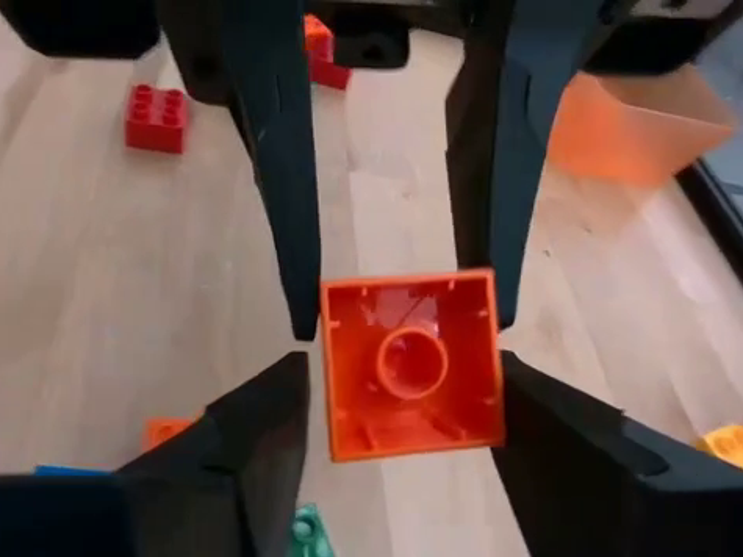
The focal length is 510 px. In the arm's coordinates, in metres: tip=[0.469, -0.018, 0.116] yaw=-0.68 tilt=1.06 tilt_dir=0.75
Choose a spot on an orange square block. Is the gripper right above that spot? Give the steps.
Orange square block: pixel (155, 429)
Going straight down, the gripper lands at: (394, 372)
Offset right in the image ≈ -0.059 m
Offset up in the image ≈ 0.022 m (as if seen from straight overhead; perspective puts the point's pixel below the landing spot)
Image right, in the arm's axes = (cos(yaw), sin(yaw)) = (cos(-0.68), sin(-0.68)) = (0.778, -0.629)
Image up, in the arm's axes = (-sin(yaw), cos(yaw)) = (0.629, 0.778)
Move = offset right × image right + offset up × image up = -0.059 × (0.778, -0.629) + 0.022 × (0.629, 0.778) = (-0.032, 0.054) m
Goal = tip + move = (0.469, -0.018) + (-0.032, 0.054) = (0.437, 0.036) m
Length of the move = √((-0.032)² + 0.054²) = 0.063 m
Lined up (within 0.02 m)? 0.063 ≥ 0.02, so no
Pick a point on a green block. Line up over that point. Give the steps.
Green block: pixel (308, 537)
Going straight down, the gripper lands at: (394, 372)
Offset right in the image ≈ 0.000 m
Offset up in the image ≈ -0.011 m
Image right, in the arm's axes = (cos(yaw), sin(yaw)) = (cos(-0.68), sin(-0.68)) = (0.778, -0.629)
Image up, in the arm's axes = (-sin(yaw), cos(yaw)) = (0.629, 0.778)
Move = offset right × image right + offset up × image up = 0.000 × (0.778, -0.629) + (-0.011) × (0.629, 0.778) = (-0.007, -0.009) m
Goal = tip + move = (0.469, -0.018) + (-0.007, -0.009) = (0.462, -0.027) m
Length of the move = √((-0.007)² + (-0.009)²) = 0.011 m
Lined up to begin with (within 0.02 m)? 0.011 < 0.02, so yes
